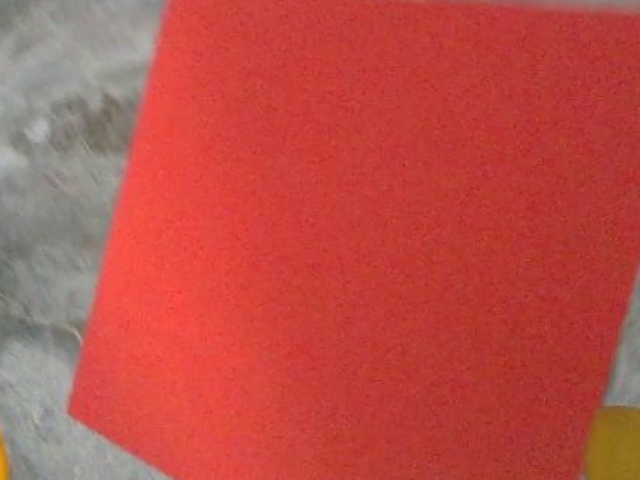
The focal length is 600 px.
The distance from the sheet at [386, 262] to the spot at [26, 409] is 18.9 centimetres.
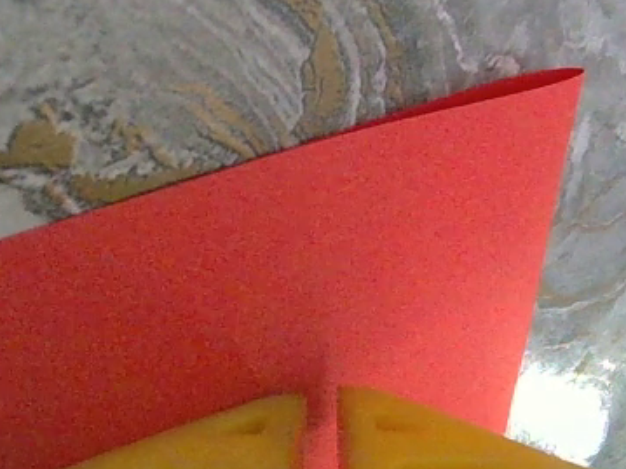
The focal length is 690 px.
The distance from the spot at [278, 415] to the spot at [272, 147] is 3.2 centimetres.
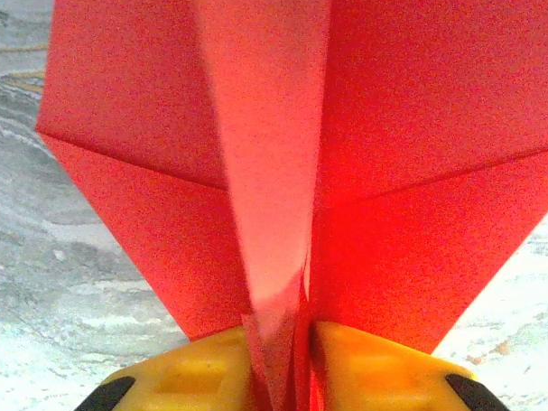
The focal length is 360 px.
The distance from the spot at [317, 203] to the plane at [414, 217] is 2.0 centimetres.
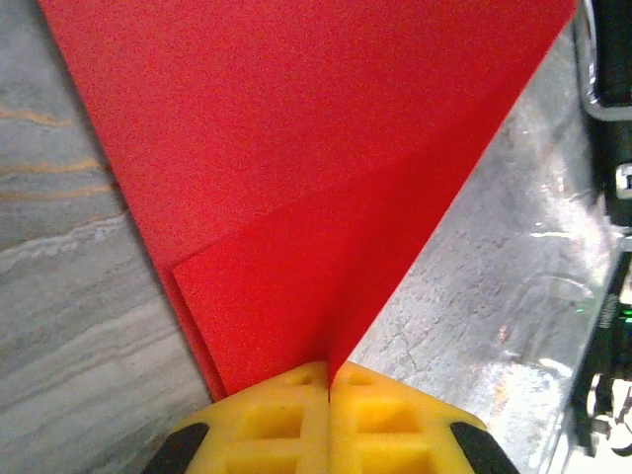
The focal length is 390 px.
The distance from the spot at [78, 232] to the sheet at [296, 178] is 4.6 centimetres.
